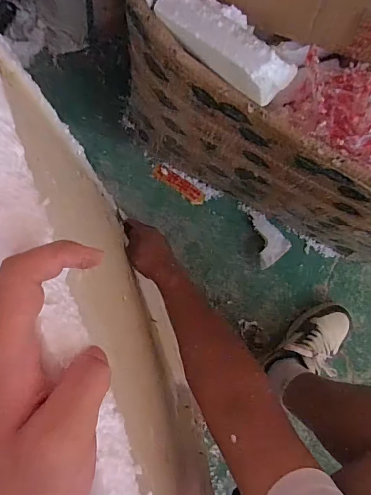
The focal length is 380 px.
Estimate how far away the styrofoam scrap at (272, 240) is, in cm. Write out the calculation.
Edges: (251, 211), (264, 269)
True size: about 12.5 cm
Size in the image = sqrt((264 - 251)^2 + (269 - 211)^2) = 59 px
Distance from the camera = focal length * true size / size in the image = 380 * 12.5 / 59 = 80.5 cm
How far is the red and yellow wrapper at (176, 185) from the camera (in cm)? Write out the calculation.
Edges: (154, 167), (204, 202)
True size: about 12.7 cm
Size in the image = sqrt((204 - 154)^2 + (202 - 167)^2) = 61 px
Distance from the camera = focal length * true size / size in the image = 380 * 12.7 / 61 = 79.1 cm
